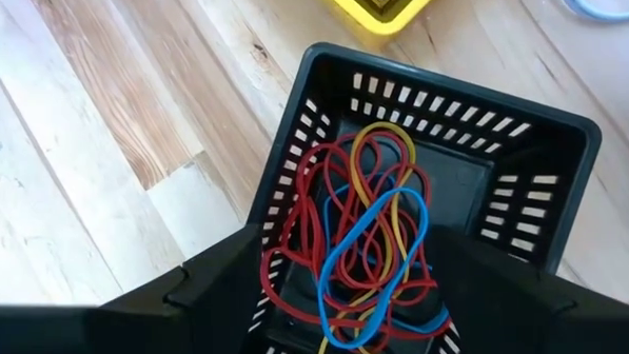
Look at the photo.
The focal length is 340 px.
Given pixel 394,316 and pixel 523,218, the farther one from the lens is pixel 394,316.
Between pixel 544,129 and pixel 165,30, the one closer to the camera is pixel 544,129.
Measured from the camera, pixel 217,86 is 19.7 cm away.
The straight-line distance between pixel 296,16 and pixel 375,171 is 9.9 cm.
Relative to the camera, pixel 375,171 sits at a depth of 17.3 cm.
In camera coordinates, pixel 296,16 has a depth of 19.3 cm.
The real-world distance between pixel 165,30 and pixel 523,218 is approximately 21.3 cm.
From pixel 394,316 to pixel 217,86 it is 15.9 cm.
